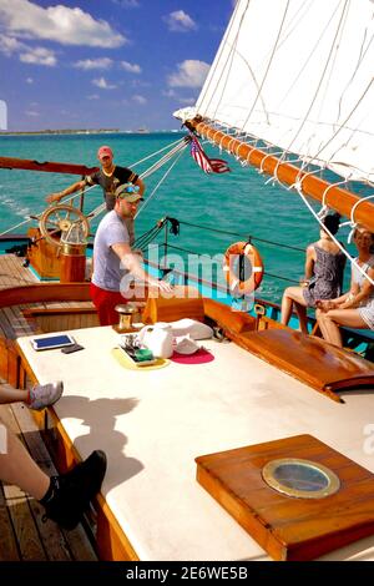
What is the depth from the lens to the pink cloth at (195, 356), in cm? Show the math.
Edges: (171, 360), (212, 354)
Actual span across the line of sight ≈ 21.4 cm
Span in the image = √((212 - 171)² + (360 - 354)²) = 41 px
Focal length ≈ 540 px
Distance = focal length × actual span / span in the image = 540 × 21.4 / 41 = 281.9 cm
